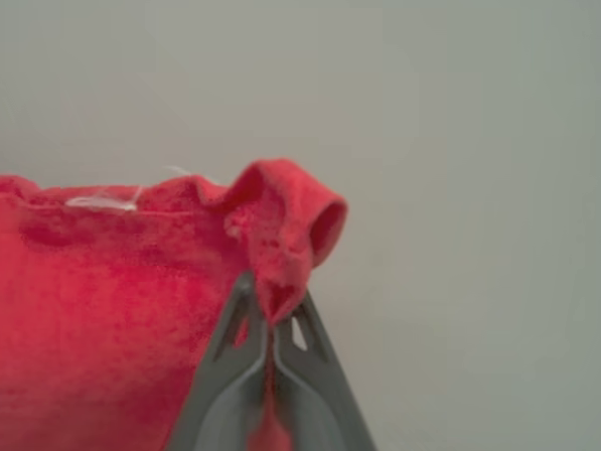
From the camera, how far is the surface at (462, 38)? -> Looks like 10.6 inches.
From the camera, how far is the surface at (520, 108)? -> Looks like 10.9 inches.
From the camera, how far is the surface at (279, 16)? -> Looks like 11.1 inches.
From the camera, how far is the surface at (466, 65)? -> Looks like 10.7 inches.
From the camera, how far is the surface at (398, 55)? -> Looks like 10.8 inches.
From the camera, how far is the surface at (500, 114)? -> Looks like 10.9 inches.
